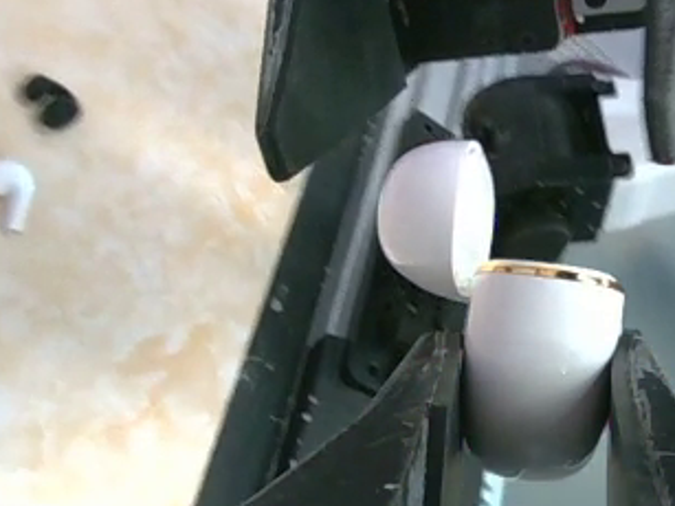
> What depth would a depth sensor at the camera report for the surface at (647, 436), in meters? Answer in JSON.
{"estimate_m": 0.099}
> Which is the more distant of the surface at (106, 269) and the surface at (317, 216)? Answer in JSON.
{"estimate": "surface at (317, 216)"}
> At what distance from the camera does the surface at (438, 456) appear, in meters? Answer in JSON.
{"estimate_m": 0.105}
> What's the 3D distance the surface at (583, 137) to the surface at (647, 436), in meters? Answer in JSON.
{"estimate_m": 0.368}
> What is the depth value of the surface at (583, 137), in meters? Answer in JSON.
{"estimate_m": 0.449}
